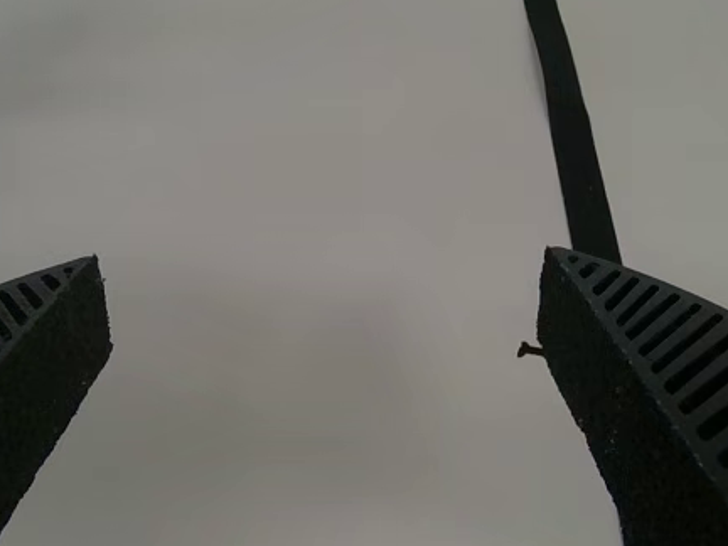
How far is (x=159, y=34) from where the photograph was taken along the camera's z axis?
0.455m

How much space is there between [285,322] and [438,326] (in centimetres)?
7.3

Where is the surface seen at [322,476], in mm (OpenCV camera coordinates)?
(-17, 84, 273)

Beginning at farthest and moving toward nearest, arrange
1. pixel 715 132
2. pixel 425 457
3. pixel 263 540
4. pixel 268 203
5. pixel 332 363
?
1. pixel 715 132
2. pixel 268 203
3. pixel 332 363
4. pixel 425 457
5. pixel 263 540

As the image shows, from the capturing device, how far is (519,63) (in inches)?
17.27

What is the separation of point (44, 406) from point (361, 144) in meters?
0.312

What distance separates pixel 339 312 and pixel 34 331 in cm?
22.7

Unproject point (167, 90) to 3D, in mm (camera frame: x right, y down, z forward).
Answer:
(-125, -116, 421)

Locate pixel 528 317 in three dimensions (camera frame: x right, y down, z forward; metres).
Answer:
(0.079, 0.022, 0.321)

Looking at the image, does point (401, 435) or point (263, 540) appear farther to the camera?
point (401, 435)

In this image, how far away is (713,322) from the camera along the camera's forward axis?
0.296 ft

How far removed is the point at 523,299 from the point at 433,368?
60 millimetres

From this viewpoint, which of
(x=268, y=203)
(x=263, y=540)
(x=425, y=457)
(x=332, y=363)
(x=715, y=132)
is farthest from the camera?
(x=715, y=132)

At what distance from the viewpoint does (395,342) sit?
1.021 feet

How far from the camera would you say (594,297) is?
0.335 feet

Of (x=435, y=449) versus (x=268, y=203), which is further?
(x=268, y=203)

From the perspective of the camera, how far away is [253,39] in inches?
17.85

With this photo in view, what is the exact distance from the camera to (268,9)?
0.474m

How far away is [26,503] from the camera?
26.5cm

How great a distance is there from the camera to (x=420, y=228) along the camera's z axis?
353mm

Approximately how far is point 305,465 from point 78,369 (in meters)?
0.179

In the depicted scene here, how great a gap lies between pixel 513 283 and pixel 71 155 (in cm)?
26.1
